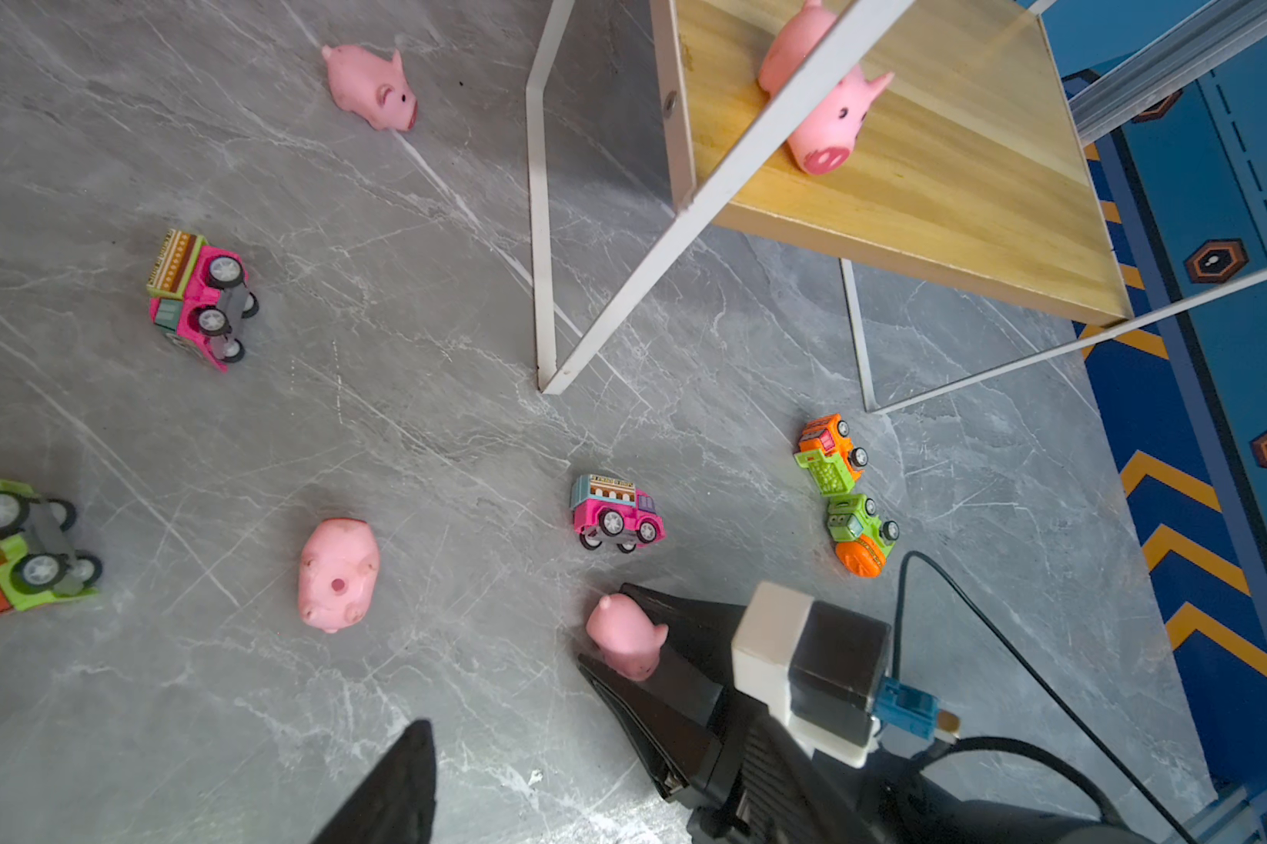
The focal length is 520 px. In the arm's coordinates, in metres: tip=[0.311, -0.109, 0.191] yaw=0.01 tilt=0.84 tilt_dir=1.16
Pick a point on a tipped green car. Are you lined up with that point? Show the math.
Tipped green car: at (5, 542)
Going straight down, the gripper lands at: (438, 666)
Gap right in the picture ≈ -0.153 m
Gap up in the picture ≈ 0.047 m
Picture right, in the arm's axes = (cos(yaw), sin(yaw)) = (cos(0.01), sin(0.01)) = (1.000, 0.010)
Picture up, in the arm's axes = (-sin(yaw), cos(yaw)) = (-0.010, 1.000)
Move = gap right * picture right + gap up * picture up = -0.153 * (1.000, 0.010) + 0.047 * (-0.010, 1.000) = (-0.153, 0.045) m
Goal = tip + move = (0.311, -0.109) + (-0.153, 0.045) = (0.158, -0.064) m
Length of the move = sqrt((-0.153)^2 + 0.045^2) = 0.159 m
Lined up (within 0.02 m)? 0.159 >= 0.02, so no
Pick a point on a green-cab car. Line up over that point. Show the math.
Green-cab car: at (860, 531)
Going straight down, the gripper lands at: (438, 666)
Gap right in the picture ≈ 0.273 m
Gap up in the picture ≈ 0.071 m
Picture right, in the arm's axes = (cos(yaw), sin(yaw)) = (cos(0.01), sin(0.01)) = (1.000, 0.010)
Picture up, in the arm's axes = (-sin(yaw), cos(yaw)) = (-0.010, 1.000)
Move = gap right * picture right + gap up * picture up = 0.273 * (1.000, 0.010) + 0.071 * (-0.010, 1.000) = (0.272, 0.074) m
Goal = tip + move = (0.311, -0.109) + (0.272, 0.074) = (0.583, -0.035) m
Length of the move = sqrt(0.272^2 + 0.074^2) = 0.282 m
Lined up to begin with (within 0.02 m)? 0.282 >= 0.02, so no
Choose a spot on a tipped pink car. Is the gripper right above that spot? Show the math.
Tipped pink car: at (205, 300)
Going straight down, the gripper lands at: (438, 666)
Gap right in the picture ≈ -0.111 m
Gap up in the picture ≈ 0.143 m
Picture right, in the arm's axes = (cos(yaw), sin(yaw)) = (cos(0.01), sin(0.01)) = (1.000, 0.010)
Picture up, in the arm's axes = (-sin(yaw), cos(yaw)) = (-0.010, 1.000)
Move = gap right * picture right + gap up * picture up = -0.111 * (1.000, 0.010) + 0.143 * (-0.010, 1.000) = (-0.112, 0.142) m
Goal = tip + move = (0.311, -0.109) + (-0.112, 0.142) = (0.199, 0.033) m
Length of the move = sqrt((-0.112)^2 + 0.142^2) = 0.181 m
Lined up (within 0.02 m)? 0.181 >= 0.02, so no
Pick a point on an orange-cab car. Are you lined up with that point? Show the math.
Orange-cab car: at (832, 452)
Going straight down, the gripper lands at: (438, 666)
Gap right in the picture ≈ 0.254 m
Gap up in the picture ≈ 0.121 m
Picture right, in the arm's axes = (cos(yaw), sin(yaw)) = (cos(0.01), sin(0.01)) = (1.000, 0.010)
Picture up, in the arm's axes = (-sin(yaw), cos(yaw)) = (-0.010, 1.000)
Move = gap right * picture right + gap up * picture up = 0.254 * (1.000, 0.010) + 0.121 * (-0.010, 1.000) = (0.253, 0.124) m
Goal = tip + move = (0.311, -0.109) + (0.253, 0.124) = (0.564, 0.015) m
Length of the move = sqrt(0.253^2 + 0.124^2) = 0.282 m
Lined up (within 0.02 m)? 0.282 >= 0.02, so no
